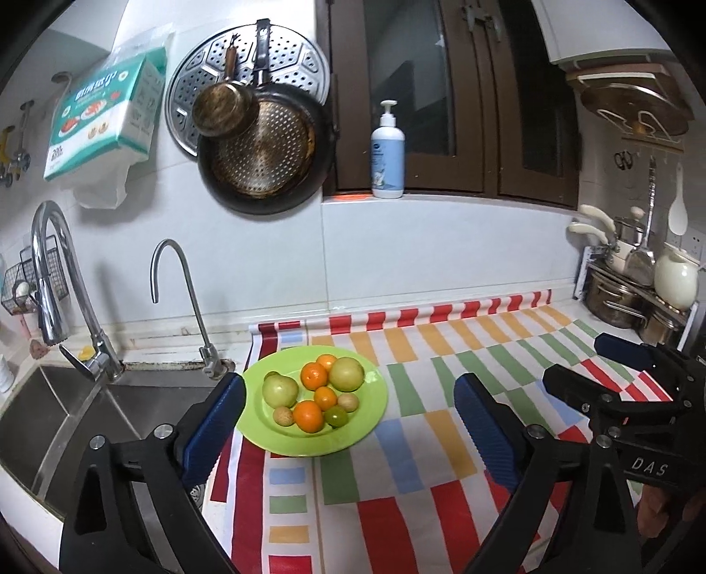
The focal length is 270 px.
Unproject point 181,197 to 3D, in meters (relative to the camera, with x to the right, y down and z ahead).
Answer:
(-0.299, -0.182, 0.388)

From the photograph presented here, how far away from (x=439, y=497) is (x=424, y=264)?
1.344 ft

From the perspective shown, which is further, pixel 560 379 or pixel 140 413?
pixel 140 413

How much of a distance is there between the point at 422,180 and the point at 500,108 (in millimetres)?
294

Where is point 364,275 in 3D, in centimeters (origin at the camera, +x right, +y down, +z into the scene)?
(2.8, -4.7, 50.8)

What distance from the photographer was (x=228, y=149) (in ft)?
1.095

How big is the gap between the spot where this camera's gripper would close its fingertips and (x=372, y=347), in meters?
0.356

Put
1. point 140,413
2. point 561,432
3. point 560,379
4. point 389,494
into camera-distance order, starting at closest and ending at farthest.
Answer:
point 560,379
point 389,494
point 561,432
point 140,413

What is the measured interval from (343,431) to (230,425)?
0.239 metres

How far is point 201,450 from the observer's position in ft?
0.221

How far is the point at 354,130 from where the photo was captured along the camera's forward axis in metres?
0.448

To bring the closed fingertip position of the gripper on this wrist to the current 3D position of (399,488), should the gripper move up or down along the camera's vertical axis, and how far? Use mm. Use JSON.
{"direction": "down", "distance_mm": 166}

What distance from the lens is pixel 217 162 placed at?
34.1cm

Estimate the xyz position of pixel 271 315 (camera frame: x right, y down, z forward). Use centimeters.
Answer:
(-15.2, 3.0, 51.0)

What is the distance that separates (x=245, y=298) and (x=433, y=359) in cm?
36.0

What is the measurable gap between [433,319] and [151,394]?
0.581m

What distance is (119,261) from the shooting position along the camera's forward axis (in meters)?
0.408

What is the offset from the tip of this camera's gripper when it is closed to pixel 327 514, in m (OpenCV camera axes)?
(-0.022, 0.181, 0.080)

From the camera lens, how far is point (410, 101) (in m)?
0.441

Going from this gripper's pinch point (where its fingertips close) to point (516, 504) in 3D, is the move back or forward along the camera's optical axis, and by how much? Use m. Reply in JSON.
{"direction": "back", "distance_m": 0.090}

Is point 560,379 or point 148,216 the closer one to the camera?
point 560,379

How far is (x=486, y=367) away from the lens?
406 millimetres

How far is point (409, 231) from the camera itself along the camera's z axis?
0.483m

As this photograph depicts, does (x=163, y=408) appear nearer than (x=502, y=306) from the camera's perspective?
Yes

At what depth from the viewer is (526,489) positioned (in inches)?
1.72

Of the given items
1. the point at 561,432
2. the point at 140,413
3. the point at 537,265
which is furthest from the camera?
the point at 537,265

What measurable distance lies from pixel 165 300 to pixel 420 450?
1.734 ft
